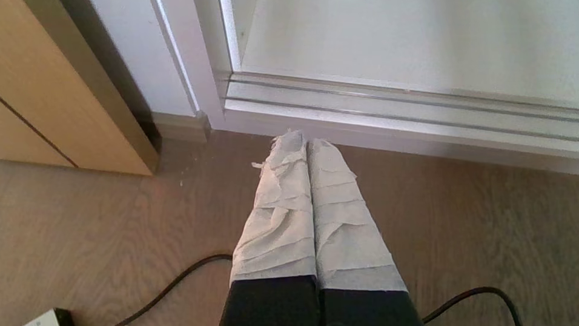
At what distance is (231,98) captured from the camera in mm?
786

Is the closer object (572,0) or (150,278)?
(150,278)

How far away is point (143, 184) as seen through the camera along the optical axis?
30.40 inches

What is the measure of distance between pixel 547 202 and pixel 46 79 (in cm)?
88.2

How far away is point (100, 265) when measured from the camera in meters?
0.699

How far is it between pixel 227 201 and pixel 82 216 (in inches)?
11.10

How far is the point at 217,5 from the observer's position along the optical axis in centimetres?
64.3

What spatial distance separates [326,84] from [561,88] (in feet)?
1.513

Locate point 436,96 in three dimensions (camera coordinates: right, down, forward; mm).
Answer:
(292, -133, 805)

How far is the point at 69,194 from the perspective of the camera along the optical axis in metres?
0.756

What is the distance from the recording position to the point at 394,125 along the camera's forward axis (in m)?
0.777

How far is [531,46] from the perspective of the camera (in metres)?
0.850

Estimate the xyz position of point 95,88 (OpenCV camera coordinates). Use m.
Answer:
(-0.258, -0.100, 0.508)

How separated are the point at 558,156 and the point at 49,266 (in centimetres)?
98.2

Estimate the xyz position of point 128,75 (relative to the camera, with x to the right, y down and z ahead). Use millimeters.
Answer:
(-270, -147, 645)

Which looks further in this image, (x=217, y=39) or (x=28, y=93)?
(x=217, y=39)

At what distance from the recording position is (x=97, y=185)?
76.7 cm

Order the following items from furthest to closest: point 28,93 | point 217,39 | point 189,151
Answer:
1. point 189,151
2. point 217,39
3. point 28,93

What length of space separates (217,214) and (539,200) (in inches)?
24.61

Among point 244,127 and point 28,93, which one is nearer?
point 28,93

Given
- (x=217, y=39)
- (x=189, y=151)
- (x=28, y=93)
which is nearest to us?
(x=28, y=93)

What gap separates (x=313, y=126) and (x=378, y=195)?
0.609 feet

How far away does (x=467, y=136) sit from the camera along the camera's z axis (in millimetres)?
770
